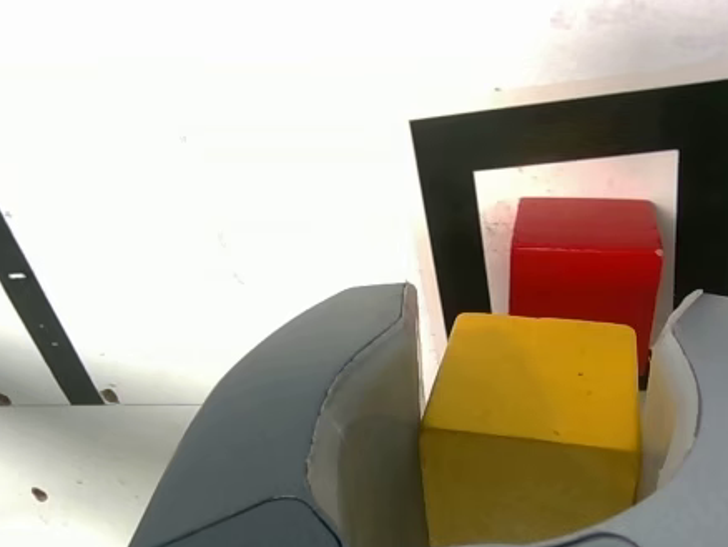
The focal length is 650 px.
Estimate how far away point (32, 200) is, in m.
0.248
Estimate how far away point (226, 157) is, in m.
0.221
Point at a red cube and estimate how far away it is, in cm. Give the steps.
Location: (585, 256)
Endpoints: (511, 267), (657, 289)
Span in the image = √((657 − 511)² + (289 − 267)²) = 148 px
True span ≈ 3.9 cm
Distance = focal length × true span ÷ span in the image = 650 × 3.9 ÷ 148 = 17.1 cm
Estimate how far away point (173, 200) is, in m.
0.235
